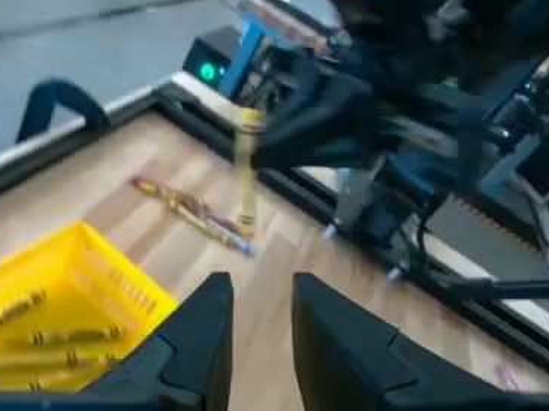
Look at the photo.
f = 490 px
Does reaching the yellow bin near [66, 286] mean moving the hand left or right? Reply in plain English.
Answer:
The answer is left.
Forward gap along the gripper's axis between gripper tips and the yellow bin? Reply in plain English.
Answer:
About 10.5 in.
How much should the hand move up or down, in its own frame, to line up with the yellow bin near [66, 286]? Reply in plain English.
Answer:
Go 5.6 in down.
